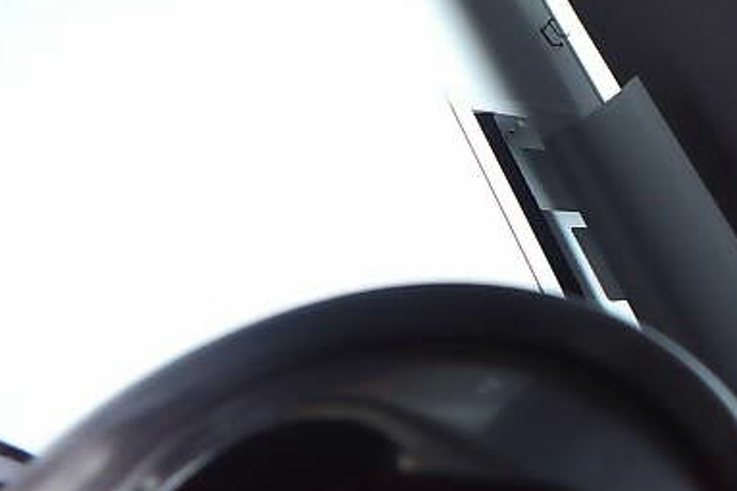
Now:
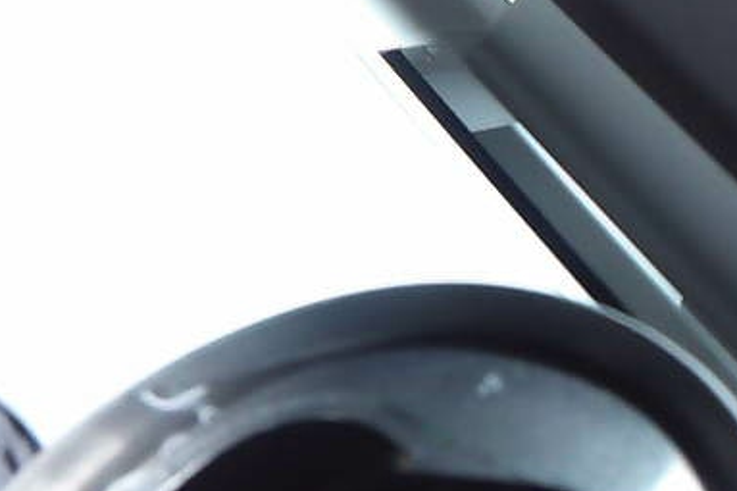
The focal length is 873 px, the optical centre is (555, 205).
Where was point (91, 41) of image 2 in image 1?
[191, 20]
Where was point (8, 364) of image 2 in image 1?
[31, 383]
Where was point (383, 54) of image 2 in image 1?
[476, 114]
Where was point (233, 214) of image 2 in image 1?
[304, 256]
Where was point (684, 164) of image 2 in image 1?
out of view
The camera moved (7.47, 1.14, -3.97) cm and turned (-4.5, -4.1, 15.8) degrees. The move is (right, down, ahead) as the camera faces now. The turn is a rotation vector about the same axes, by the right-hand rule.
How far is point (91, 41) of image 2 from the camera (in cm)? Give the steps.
Same point in image 1: (191, 20)
Lens distortion: small
Without the rotation = (191, 20) rotated by (4.5, 4.1, -15.8) degrees = (212, 51)
Disparity in x = 212 − 91 = 121 px
Pixels from centre = 212 − 555 = -343 px
Depth = (focal length × move right − pixels from centre × move ahead) ÷ disparity = (873 × 7.47 − (-343) × (-3.97)) ÷ 121 = (6521.31 − 1361.71) ÷ 121 = 5159.6 ÷ 121 = 42.6 cm
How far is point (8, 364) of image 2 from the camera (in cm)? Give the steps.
Same point in image 1: (31, 383)
Lens distortion: small
Without the rotation = (31, 383) rotated by (4.5, 4.1, -15.8) degrees = (175, 428)
Disparity in x = 175 − 8 = 167 px
Pixels from centre = 175 − 555 = -380 px
Depth = (focal length × move right − pixels from centre × move ahead) ÷ disparity = (873 × 7.47 − (-380) × (-3.97)) ÷ 167 = (6521.31 − 1508.6) ÷ 167 = 5012.71 ÷ 167 = 30.0 cm
